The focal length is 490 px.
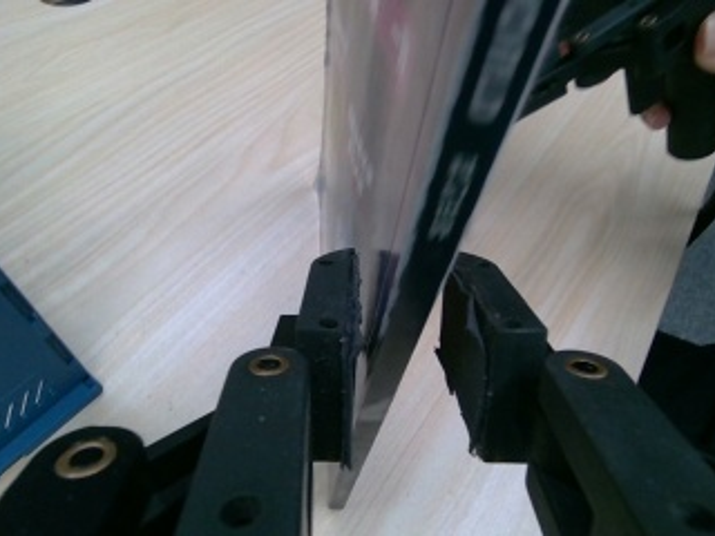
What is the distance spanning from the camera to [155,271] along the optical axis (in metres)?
0.26

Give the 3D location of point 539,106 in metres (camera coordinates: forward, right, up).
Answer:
(0.203, 0.077, 0.068)

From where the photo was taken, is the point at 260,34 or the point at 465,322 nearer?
the point at 465,322

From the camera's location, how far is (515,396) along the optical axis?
0.08 metres

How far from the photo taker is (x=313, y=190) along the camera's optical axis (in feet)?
1.00

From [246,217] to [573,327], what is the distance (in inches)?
7.67

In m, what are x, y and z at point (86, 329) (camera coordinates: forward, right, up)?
(0.236, -0.132, -0.030)

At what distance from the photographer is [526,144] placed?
0.35 m

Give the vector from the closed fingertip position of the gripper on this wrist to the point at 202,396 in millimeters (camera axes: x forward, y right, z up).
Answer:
(109, -81, -52)

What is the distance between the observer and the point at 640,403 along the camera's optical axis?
6.4 centimetres

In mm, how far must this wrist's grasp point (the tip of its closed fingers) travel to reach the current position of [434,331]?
146

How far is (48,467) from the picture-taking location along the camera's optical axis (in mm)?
56

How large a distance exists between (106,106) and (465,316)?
33.3 centimetres

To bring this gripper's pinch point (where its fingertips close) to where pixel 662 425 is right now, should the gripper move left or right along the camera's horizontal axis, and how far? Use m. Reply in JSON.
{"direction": "right", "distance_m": 0.028}

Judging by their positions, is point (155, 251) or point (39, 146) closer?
point (155, 251)

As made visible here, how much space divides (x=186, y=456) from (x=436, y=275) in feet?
0.14

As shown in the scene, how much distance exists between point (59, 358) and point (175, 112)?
0.20 m

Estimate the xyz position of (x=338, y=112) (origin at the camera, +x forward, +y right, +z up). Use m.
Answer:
(0.184, -0.007, 0.059)

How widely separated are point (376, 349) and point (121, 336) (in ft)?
0.63

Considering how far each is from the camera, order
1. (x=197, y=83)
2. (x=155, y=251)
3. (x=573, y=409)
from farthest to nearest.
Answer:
(x=197, y=83) → (x=155, y=251) → (x=573, y=409)

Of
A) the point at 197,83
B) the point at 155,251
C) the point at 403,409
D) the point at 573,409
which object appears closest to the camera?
the point at 573,409

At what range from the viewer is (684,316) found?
41.65 inches

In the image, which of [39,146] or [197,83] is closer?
[39,146]

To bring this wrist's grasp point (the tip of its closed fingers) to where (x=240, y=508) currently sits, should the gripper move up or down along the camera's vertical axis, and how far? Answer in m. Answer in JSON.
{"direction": "down", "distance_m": 0.018}

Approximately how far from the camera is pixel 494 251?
0.954 ft

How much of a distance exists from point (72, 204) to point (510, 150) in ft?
0.94

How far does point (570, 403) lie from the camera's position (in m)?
0.06
